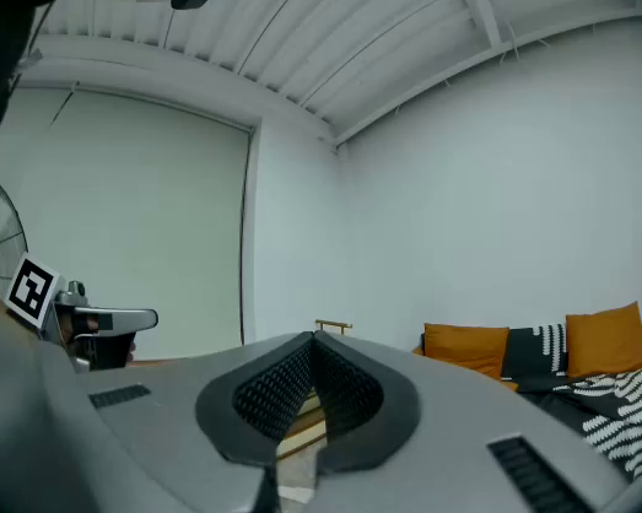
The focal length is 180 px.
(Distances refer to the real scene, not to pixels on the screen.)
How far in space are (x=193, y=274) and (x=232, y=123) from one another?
1.364m

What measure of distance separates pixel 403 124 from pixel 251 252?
1.854m

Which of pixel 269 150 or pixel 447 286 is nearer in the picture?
pixel 447 286

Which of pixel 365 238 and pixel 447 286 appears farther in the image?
pixel 365 238

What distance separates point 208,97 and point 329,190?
1.429m

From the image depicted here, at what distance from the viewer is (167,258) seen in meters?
1.002

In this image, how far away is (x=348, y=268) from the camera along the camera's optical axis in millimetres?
1896

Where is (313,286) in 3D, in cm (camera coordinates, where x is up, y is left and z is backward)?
(-25.7, 6.2, -157.4)

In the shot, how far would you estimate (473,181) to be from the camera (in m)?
1.107

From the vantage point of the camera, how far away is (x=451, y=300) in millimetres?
1247

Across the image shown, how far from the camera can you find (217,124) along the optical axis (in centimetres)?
128.9

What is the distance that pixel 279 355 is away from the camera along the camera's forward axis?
0.079m

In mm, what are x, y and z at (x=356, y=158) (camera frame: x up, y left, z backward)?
(1115, -412, -1943)

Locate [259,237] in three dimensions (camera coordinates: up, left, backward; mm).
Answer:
(135, 443, -1294)

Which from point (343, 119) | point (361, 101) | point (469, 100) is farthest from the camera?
point (343, 119)

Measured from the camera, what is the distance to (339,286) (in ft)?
5.829

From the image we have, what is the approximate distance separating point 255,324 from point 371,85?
2325mm

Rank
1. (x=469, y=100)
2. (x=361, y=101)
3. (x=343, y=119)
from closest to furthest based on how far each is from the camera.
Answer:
1. (x=469, y=100)
2. (x=361, y=101)
3. (x=343, y=119)

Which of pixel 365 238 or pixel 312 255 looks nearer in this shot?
pixel 312 255

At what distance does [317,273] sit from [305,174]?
939mm

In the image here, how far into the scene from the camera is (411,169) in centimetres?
148.0

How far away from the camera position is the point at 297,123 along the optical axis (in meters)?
1.631

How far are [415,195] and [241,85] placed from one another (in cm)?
183.9
